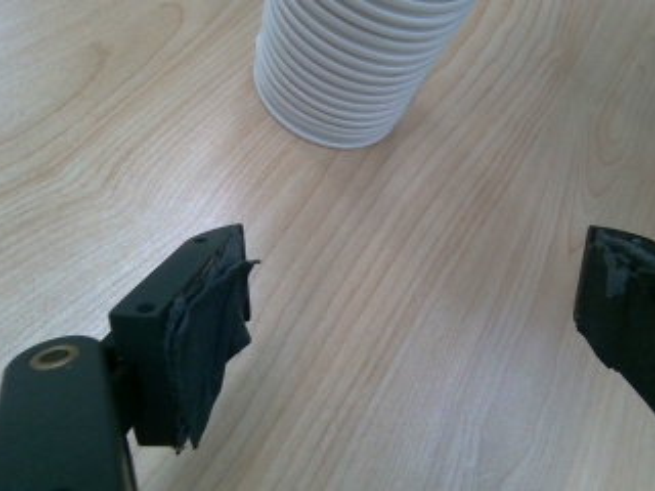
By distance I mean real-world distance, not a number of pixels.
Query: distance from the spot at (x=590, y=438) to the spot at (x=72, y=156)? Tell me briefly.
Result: About 23.2 cm, straight-line.
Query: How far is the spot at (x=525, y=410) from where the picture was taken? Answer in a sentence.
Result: The camera is 17.4 cm from the spot at (x=525, y=410).
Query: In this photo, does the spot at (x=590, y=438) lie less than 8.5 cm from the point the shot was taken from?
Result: No
